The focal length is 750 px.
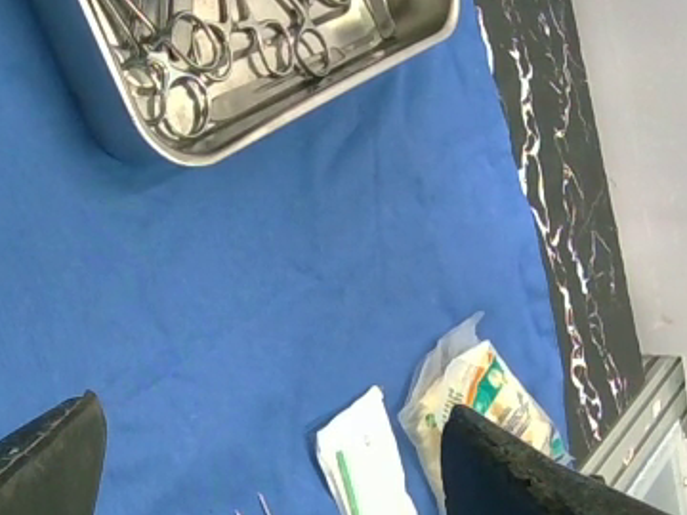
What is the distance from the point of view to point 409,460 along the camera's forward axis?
0.442 m

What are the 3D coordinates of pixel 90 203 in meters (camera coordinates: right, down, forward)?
(-0.105, -0.023, 0.305)

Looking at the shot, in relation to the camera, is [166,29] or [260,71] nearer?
[166,29]

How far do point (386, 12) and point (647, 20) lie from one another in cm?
32.3

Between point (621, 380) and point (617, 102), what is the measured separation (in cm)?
24.9

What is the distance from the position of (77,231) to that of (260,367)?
115mm

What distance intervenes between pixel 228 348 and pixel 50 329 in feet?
0.295

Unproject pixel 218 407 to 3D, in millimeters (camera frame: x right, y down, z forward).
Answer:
(-59, 70, 344)

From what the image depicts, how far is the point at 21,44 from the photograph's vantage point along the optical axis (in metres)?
0.288

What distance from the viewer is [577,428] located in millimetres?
625

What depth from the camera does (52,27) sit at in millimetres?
286

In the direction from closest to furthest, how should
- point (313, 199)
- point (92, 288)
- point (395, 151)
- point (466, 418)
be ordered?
point (466, 418) → point (92, 288) → point (313, 199) → point (395, 151)

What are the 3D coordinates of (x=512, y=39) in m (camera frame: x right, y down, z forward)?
(0.123, -0.160, 0.579)

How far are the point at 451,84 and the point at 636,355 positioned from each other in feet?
1.207

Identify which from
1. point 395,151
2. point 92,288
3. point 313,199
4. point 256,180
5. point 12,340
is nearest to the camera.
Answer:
point 12,340

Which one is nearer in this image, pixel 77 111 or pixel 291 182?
pixel 77 111

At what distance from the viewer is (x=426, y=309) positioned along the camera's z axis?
46.5cm

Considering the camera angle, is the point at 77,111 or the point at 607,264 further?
the point at 607,264

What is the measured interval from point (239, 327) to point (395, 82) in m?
0.188

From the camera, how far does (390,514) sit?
424 mm

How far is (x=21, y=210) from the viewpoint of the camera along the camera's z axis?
0.283 meters

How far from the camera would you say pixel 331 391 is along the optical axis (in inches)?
15.75

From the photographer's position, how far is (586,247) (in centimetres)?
65.3
